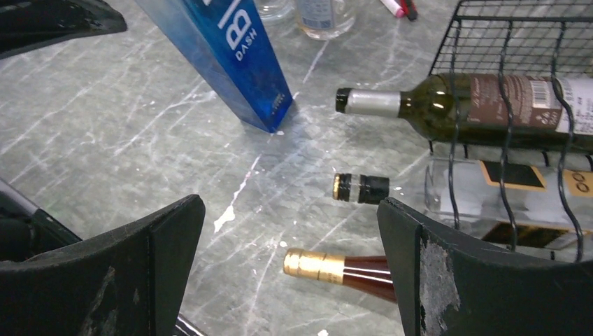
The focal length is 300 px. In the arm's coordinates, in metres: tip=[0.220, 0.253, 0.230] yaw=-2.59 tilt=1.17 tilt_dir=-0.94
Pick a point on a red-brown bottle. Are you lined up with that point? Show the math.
Red-brown bottle: pixel (328, 267)
Where the gripper would land if lowered vertically: (330, 237)
Gap right in the image ≈ 0.002 m
Gap up in the image ≈ -0.033 m
Image right, in the arm's axes = (cos(yaw), sin(yaw)) = (cos(-2.59), sin(-2.59)) = (-0.852, -0.524)
Image up, in the arm's axes = (-sin(yaw), cos(yaw)) = (0.524, -0.852)
Move = gap right × image right + gap up × image up = 0.002 × (-0.852, -0.524) + (-0.033) × (0.524, -0.852) = (-0.019, 0.027) m
New position = tip + move = (0.220, 0.253) + (-0.019, 0.027) = (0.201, 0.280) m
Distance to move = √((-0.019)² + 0.027²) = 0.033 m
Lined up (within 0.02 m)? 0.033 ≥ 0.02, so no
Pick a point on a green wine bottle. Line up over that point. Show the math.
Green wine bottle: pixel (451, 106)
Where the gripper would land if lowered vertically: (330, 237)
Gap right in the image ≈ 0.130 m
Gap up in the image ≈ 0.120 m
Image right, in the arm's axes = (cos(yaw), sin(yaw)) = (cos(-2.59), sin(-2.59)) = (-0.852, -0.524)
Image up, in the arm's axes = (-sin(yaw), cos(yaw)) = (0.524, -0.852)
Move = gap right × image right + gap up × image up = 0.130 × (-0.852, -0.524) + 0.120 × (0.524, -0.852) = (-0.048, -0.170) m
New position = tip + move = (0.220, 0.253) + (-0.048, -0.170) = (0.172, 0.083) m
Distance to move = √((-0.048)² + (-0.170)²) = 0.177 m
Lined up to begin with (within 0.02 m)? 0.177 ≥ 0.02, so no
